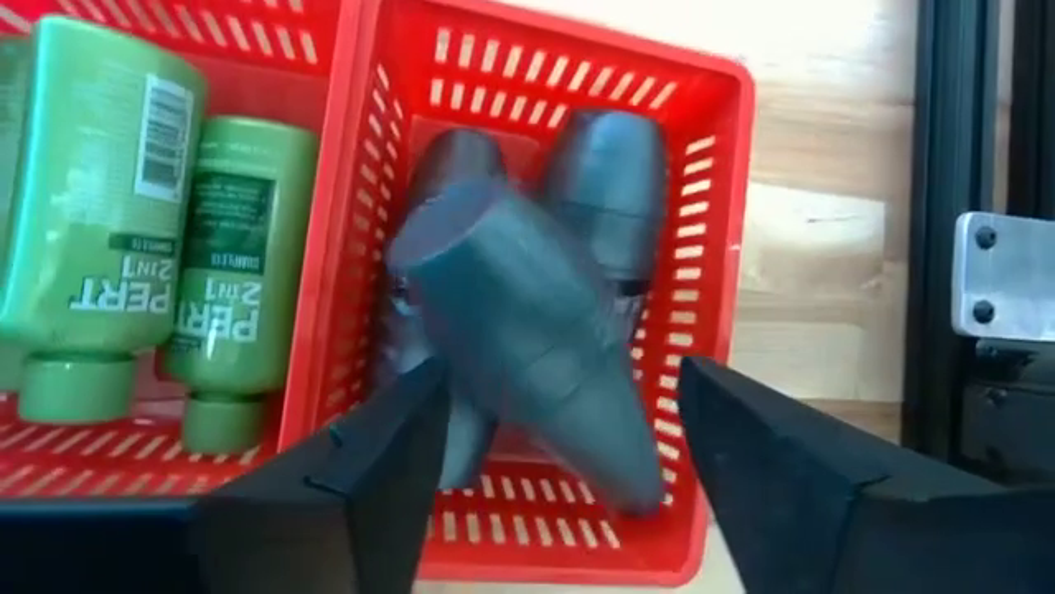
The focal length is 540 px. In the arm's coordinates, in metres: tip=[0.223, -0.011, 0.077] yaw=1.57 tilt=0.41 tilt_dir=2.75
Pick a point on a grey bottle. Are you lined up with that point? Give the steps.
Grey bottle: pixel (528, 347)
Where the gripper would land: (563, 379)
Gap right in the picture ≈ -0.008 m
Gap up in the picture ≈ 0.007 m
Picture right, in the arm's axes = (cos(yaw), sin(yaw)) = (cos(1.57), sin(1.57)) = (0.001, 1.000)
Picture up, in the arm's axes = (-sin(yaw), cos(yaw)) = (-1.000, 0.001)
Move = gap right × picture right + gap up × picture up = -0.008 × (0.001, 1.000) + 0.007 × (-1.000, 0.001) = (-0.007, -0.008) m
Target = tip + move = (0.223, -0.011) + (-0.007, -0.008) = (0.216, -0.019) m
Distance to move = √((-0.007)² + (-0.008)²) = 0.011 m
Lined up (within 0.02 m)? 0.011 < 0.02, so yes
